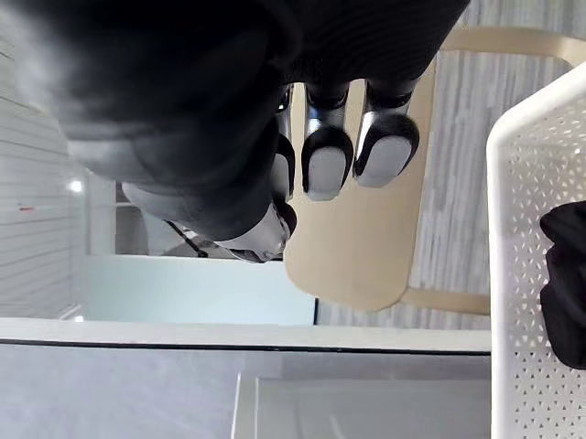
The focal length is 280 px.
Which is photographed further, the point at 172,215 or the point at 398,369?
the point at 398,369

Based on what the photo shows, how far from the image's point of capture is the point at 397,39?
66 millimetres

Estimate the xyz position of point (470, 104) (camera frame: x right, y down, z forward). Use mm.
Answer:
(668, -455, 995)

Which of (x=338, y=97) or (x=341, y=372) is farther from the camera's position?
(x=341, y=372)

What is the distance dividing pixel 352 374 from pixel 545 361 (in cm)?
32.8

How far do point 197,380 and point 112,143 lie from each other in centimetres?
58.8

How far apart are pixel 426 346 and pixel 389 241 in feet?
1.175

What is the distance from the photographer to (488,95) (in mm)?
923

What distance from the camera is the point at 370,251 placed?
0.405m

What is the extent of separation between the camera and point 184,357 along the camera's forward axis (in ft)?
1.762

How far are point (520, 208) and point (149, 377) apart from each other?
63.6cm

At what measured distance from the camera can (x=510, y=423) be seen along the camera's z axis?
9.60 inches

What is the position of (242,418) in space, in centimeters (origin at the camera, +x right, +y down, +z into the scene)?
(-6.2, 27.0, 39.3)

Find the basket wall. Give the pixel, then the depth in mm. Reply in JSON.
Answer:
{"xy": [530, 275], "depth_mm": 260}

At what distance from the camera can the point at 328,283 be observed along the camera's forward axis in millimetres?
412

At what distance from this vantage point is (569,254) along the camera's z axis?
0.796 feet

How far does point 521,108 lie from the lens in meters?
0.249

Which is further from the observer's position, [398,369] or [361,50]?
[398,369]
